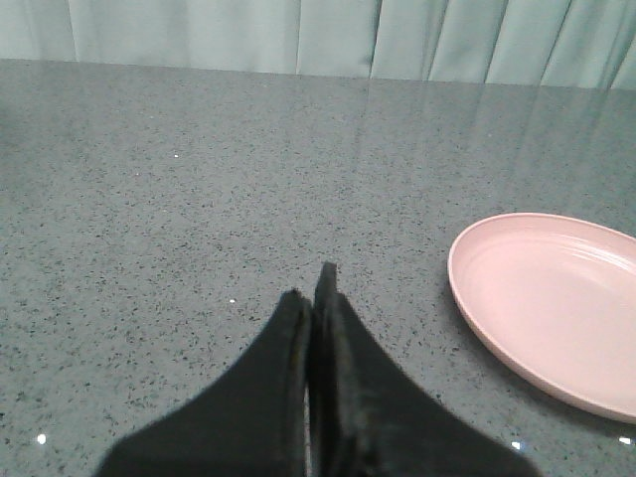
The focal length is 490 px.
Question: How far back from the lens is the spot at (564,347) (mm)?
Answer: Roughly 326 millimetres.

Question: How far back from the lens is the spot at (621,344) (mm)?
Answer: Roughly 333 millimetres.

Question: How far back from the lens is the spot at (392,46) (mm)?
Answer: Roughly 745 millimetres.

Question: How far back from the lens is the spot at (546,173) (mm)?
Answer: Roughly 544 millimetres.

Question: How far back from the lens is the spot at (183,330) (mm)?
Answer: Roughly 317 millimetres.

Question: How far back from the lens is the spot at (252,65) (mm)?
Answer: Roughly 745 millimetres.

